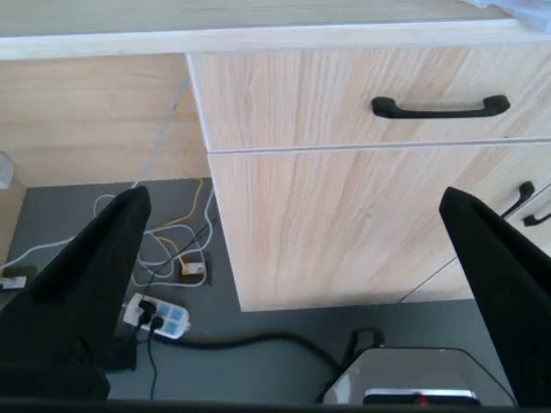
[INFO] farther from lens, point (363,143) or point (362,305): point (362,305)
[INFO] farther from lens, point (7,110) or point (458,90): point (7,110)
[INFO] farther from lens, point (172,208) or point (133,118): point (172,208)
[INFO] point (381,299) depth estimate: 39.4 in
